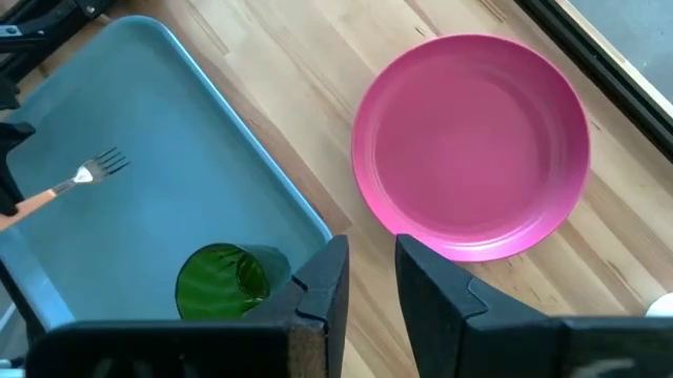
Does moving the orange-tan handle to the image centre require decreasing its x-coordinate?
no

Would the orange-tan handle survive a crop that discards everything to the left of the gripper?
no

